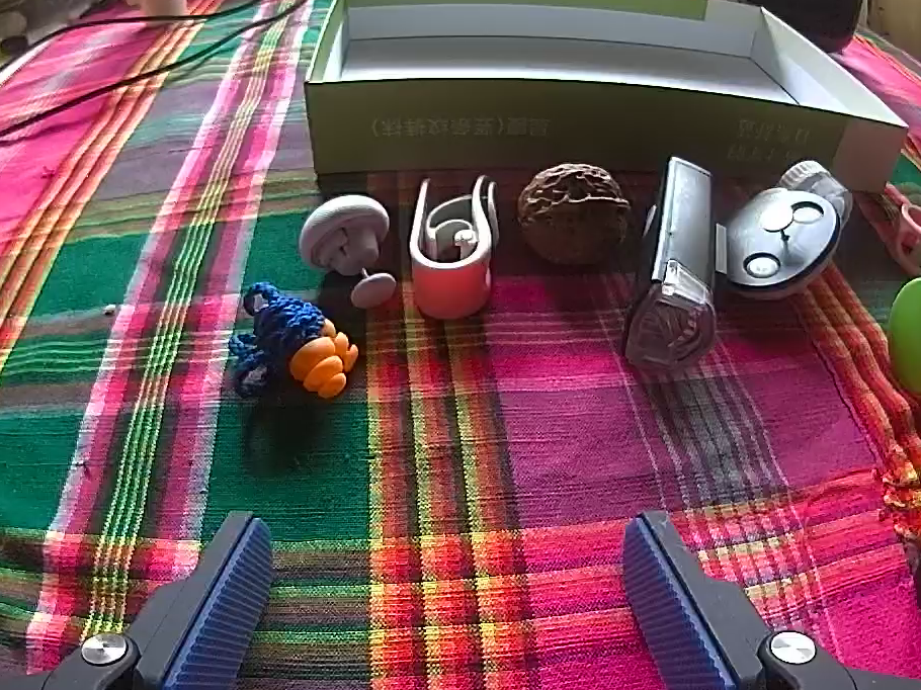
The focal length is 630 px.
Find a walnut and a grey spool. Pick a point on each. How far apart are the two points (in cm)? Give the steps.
Walnut: at (572, 212), depth ≈ 16.3 cm
Grey spool: at (347, 243), depth ≈ 16.1 cm
Difference in the image plane ≈ 6.1 cm
Depth difference = 16.3 - 16.1 = 0.2 cm
Distance = √(difference in the image plane² + depth difference²) = √(6.1² + 0.2²) = 6.1 cm
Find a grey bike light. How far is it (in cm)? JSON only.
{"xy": [676, 263], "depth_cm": 14.0}
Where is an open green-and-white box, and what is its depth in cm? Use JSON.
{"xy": [590, 101], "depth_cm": 19.1}
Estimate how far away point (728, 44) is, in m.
0.30
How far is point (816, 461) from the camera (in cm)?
13.3
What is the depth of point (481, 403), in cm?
14.6
